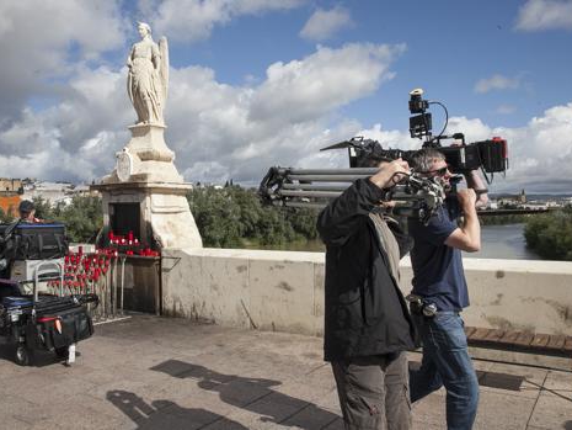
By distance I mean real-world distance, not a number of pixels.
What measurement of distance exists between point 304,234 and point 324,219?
1824 inches

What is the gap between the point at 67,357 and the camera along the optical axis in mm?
5263

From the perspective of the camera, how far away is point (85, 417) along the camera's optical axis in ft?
12.6

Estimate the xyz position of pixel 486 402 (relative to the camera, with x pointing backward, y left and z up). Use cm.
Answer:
(-386, -147, -137)

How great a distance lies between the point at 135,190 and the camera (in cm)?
787

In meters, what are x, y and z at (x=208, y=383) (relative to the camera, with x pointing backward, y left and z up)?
(-4.48, 0.65, -1.42)

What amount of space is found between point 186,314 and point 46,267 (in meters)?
2.02

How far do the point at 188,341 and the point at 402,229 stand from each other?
12.3 feet

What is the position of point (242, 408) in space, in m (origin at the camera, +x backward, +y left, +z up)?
(-3.92, 0.32, -1.42)

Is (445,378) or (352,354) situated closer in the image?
(352,354)

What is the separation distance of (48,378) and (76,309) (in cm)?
69

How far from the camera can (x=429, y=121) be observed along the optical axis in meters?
3.27

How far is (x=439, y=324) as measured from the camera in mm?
2807

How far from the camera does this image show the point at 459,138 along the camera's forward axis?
300 cm

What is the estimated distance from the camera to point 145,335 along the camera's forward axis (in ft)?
20.4

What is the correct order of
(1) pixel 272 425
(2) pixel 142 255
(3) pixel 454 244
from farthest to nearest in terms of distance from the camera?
(2) pixel 142 255 > (1) pixel 272 425 > (3) pixel 454 244

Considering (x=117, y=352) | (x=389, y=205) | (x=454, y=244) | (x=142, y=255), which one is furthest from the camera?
(x=142, y=255)

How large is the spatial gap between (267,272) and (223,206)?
36.2 m

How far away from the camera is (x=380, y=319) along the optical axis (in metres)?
2.31

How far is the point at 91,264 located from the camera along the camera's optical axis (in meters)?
7.56

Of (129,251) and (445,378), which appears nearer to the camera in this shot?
(445,378)

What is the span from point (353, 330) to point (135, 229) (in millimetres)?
6162

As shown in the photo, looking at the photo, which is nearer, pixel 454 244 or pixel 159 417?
pixel 454 244
